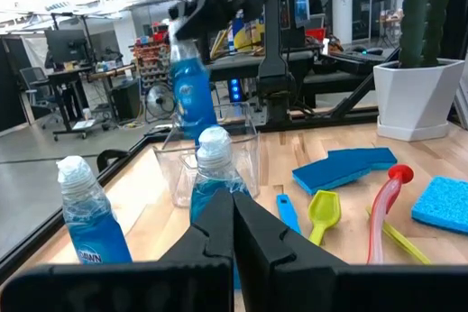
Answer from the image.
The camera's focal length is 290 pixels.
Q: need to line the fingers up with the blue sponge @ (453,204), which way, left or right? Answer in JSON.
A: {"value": "right"}
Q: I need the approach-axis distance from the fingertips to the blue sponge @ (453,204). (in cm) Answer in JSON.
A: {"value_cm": 20.2}
